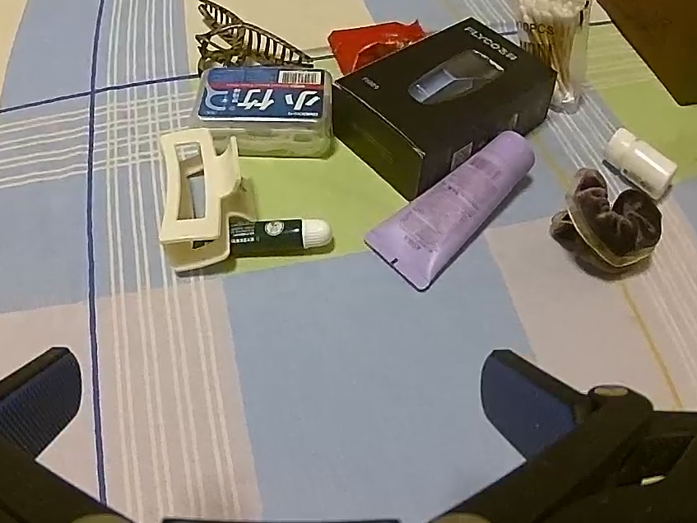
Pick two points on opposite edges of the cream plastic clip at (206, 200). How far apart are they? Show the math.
Real span ≈ 4.9 cm
Endpoints: (165, 200), (253, 200)
Apparent span = 253 − 165 = 88 px
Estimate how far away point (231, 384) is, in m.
0.291
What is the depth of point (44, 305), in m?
0.321
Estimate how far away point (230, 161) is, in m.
0.335
